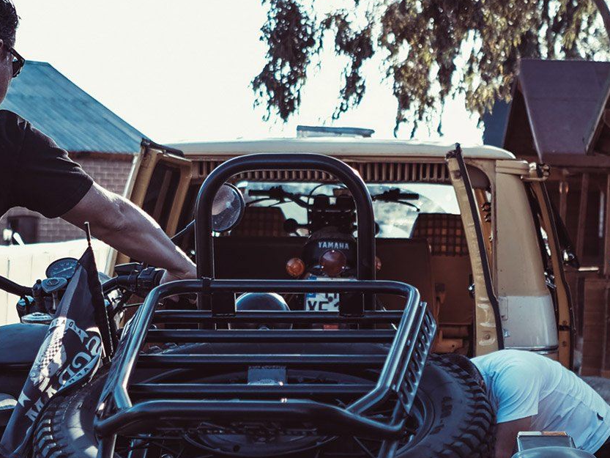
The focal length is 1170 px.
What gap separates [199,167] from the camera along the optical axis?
6.14 meters

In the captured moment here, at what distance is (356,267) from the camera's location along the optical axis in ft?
10.2

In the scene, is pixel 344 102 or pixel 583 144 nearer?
pixel 583 144

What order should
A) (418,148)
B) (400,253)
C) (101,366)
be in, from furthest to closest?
(400,253) > (418,148) > (101,366)

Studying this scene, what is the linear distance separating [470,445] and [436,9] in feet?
51.0

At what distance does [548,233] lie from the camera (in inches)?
236

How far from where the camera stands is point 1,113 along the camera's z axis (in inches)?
112

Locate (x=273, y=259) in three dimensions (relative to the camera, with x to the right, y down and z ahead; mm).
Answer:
(-187, 177, 6908)

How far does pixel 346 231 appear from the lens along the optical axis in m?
6.81

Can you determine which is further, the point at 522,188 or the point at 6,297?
the point at 6,297

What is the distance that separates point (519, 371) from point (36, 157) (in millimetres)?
1990

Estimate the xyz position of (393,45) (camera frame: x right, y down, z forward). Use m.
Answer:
(1.56, -3.26, 21.10)

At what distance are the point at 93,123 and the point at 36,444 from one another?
107ft

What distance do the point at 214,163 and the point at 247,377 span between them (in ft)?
11.2

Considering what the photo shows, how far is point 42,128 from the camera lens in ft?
101

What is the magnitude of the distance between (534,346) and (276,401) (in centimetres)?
363

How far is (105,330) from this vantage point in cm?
306

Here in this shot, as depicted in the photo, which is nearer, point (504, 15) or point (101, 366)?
point (101, 366)

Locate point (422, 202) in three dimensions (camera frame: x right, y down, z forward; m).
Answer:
(0.82, -0.18, 8.35)

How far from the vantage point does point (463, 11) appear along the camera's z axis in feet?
55.1

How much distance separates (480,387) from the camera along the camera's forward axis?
2.56 metres

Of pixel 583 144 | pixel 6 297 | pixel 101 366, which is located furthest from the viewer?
pixel 583 144

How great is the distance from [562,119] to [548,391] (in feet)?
47.0
